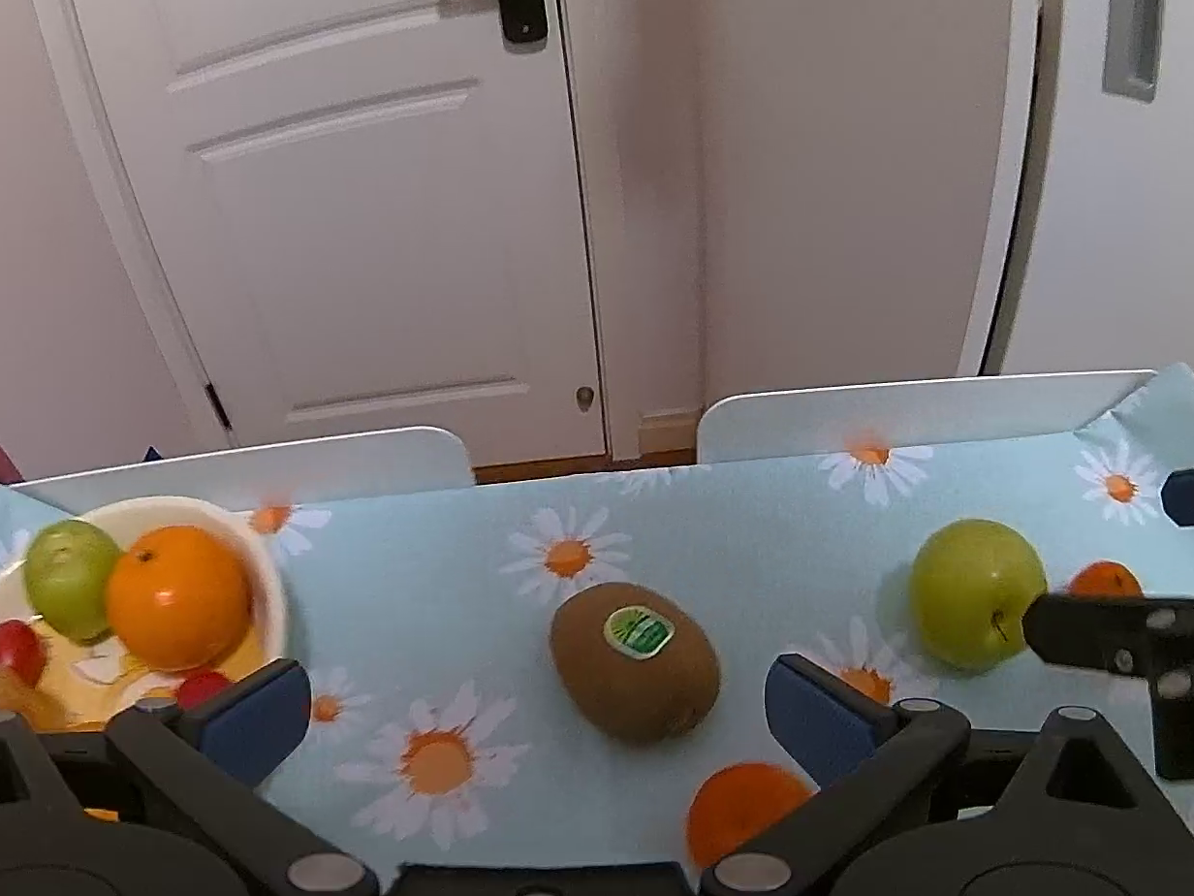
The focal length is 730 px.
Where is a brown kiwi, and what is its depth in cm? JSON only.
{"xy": [638, 701], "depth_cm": 22.0}
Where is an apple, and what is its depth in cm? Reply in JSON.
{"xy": [977, 574], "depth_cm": 21.5}
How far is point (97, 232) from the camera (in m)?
1.032
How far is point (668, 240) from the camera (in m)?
1.161
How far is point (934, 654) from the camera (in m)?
0.233
